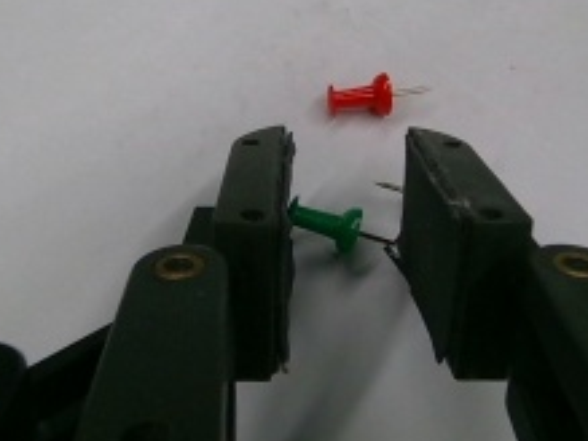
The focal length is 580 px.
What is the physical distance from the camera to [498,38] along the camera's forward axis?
14.2 centimetres

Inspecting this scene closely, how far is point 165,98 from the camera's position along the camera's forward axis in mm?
126

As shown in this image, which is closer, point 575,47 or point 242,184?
point 242,184

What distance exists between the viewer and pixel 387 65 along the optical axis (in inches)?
5.34

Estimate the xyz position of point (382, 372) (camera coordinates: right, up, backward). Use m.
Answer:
(0.016, -0.027, -0.106)

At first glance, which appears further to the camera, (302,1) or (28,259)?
(302,1)

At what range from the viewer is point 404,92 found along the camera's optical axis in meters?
0.132

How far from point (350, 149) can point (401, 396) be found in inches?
2.01

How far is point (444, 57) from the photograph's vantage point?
0.138 meters

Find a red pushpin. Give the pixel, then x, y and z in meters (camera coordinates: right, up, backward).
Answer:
(361,98), at (0.015, 0.027, -0.126)

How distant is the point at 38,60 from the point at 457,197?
9.7 cm

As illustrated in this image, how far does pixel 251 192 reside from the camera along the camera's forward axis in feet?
0.261

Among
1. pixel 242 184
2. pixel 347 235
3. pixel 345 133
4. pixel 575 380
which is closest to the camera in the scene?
pixel 575 380

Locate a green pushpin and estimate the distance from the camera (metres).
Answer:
[328, 221], 0.105 metres

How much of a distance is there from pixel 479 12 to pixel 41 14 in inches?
4.21

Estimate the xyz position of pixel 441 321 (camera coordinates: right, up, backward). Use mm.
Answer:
(21, -14, -84)

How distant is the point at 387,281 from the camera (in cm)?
11.2

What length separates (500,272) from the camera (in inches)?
3.04
